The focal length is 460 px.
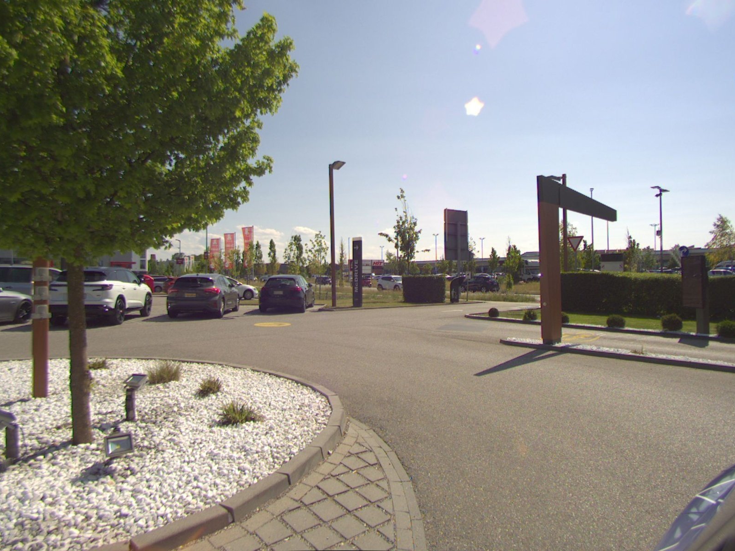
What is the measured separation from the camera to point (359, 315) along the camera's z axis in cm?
1601

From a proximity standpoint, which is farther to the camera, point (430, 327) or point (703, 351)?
point (430, 327)

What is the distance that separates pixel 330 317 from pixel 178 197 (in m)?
12.0

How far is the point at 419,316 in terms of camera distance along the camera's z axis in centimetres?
1578

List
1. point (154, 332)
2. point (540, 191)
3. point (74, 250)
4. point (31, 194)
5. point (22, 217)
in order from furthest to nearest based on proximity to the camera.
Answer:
point (154, 332), point (540, 191), point (74, 250), point (31, 194), point (22, 217)

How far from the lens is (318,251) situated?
3217 centimetres

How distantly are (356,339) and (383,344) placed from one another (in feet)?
3.10

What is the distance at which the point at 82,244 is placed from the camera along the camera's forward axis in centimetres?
314

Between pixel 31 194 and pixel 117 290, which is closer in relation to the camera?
pixel 31 194

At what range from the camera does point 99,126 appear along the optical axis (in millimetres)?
2730

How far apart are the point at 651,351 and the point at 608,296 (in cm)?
1027

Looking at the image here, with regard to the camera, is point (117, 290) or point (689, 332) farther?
point (117, 290)

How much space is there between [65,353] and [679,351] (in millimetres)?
11546

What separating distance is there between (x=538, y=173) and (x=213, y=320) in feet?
32.9

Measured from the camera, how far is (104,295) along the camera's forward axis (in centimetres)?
1209

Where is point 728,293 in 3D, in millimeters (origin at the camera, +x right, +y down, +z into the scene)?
(11408, 553, 15046)

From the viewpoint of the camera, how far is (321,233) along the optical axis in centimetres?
3220

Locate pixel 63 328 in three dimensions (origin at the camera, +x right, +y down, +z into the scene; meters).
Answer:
(-7.96, 1.35, 11.57)

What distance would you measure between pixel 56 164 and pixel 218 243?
58.8 meters

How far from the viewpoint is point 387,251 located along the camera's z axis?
75369 mm

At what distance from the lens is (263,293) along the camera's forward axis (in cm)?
1700

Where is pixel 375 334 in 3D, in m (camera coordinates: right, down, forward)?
(0.18, 1.34, 10.74)

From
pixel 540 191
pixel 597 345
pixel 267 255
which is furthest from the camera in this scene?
pixel 267 255
